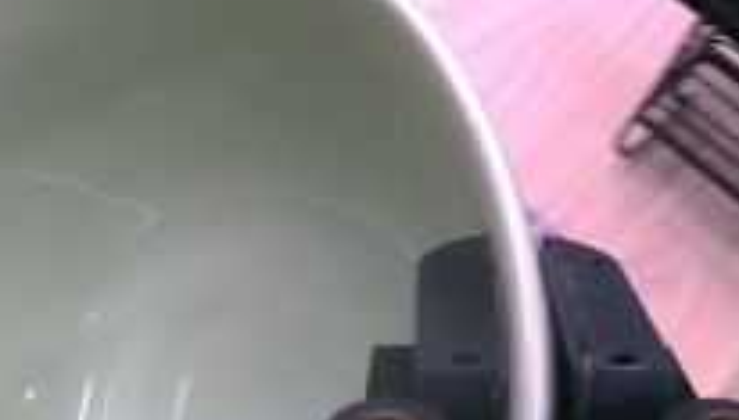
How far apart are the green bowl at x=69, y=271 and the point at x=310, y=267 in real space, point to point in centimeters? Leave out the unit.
4.9

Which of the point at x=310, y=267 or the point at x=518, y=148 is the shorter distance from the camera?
point at x=310, y=267

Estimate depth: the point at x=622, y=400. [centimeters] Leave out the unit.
7.0

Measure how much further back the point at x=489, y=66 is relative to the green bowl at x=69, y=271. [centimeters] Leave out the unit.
24.0

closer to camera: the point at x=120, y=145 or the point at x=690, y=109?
point at x=120, y=145

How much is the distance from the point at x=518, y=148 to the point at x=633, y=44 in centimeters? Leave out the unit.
12.6

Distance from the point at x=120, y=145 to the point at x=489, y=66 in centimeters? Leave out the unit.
27.6

